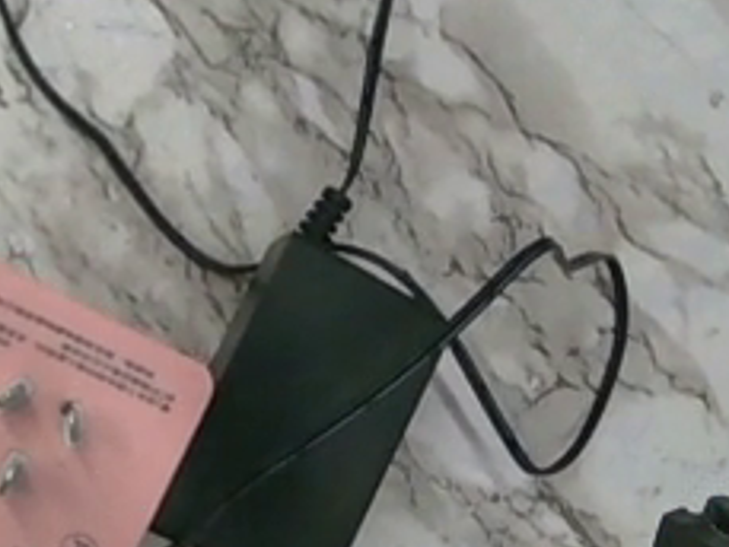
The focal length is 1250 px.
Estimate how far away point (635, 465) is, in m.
0.334
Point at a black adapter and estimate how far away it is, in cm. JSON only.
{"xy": [319, 335], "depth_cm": 27.7}
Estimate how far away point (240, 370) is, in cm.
27.1
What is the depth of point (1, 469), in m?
0.250
